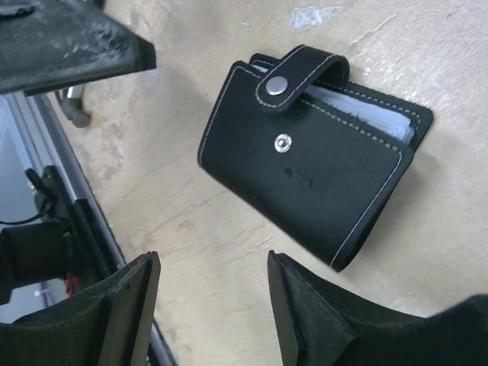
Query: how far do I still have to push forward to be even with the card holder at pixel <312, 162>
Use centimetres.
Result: 3.6
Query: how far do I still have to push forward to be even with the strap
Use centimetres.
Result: 6.1
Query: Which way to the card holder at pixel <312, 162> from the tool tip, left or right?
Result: right
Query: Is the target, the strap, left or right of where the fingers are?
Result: right
